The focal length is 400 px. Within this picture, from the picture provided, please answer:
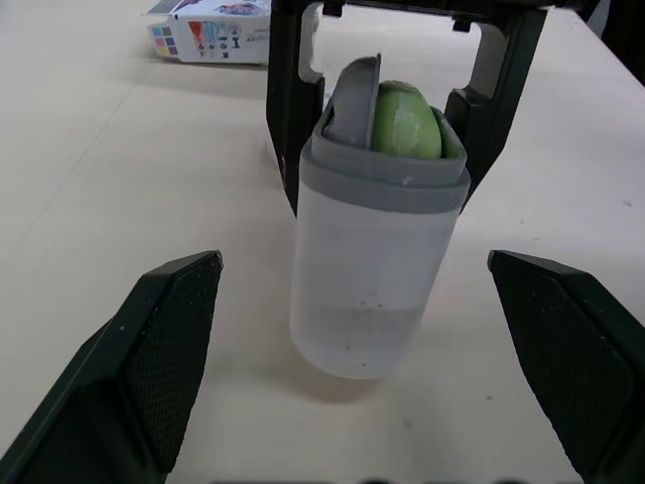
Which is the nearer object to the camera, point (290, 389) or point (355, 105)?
point (355, 105)

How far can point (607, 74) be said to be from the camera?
322mm

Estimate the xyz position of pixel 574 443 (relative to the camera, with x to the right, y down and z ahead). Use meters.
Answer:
(0.045, 0.036, 0.070)

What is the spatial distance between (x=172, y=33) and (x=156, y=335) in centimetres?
29.3

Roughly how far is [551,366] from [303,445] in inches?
3.51

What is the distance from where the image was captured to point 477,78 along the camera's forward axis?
0.411 ft

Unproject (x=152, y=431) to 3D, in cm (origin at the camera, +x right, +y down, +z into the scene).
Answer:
(-2.8, 3.1, 6.4)

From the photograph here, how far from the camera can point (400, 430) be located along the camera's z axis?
0.448ft

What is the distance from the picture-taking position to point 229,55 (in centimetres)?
30.0

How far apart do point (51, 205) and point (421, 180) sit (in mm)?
205

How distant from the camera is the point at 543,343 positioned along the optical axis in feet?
0.26

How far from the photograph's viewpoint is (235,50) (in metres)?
0.30

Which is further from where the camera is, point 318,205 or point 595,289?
point 318,205

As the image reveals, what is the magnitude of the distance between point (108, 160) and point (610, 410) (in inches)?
10.05

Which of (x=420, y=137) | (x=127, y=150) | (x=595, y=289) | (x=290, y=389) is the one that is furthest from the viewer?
(x=127, y=150)

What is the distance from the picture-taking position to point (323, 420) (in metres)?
0.14

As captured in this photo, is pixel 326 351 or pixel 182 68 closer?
pixel 326 351

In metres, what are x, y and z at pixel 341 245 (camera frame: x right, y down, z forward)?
(0.004, 0.001, 0.101)

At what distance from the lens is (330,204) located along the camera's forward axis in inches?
3.85

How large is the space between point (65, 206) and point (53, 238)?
0.075 ft

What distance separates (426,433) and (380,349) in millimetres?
41

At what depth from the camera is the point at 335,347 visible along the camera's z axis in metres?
0.12

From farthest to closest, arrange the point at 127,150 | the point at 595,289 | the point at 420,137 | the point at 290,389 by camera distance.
1. the point at 127,150
2. the point at 290,389
3. the point at 420,137
4. the point at 595,289
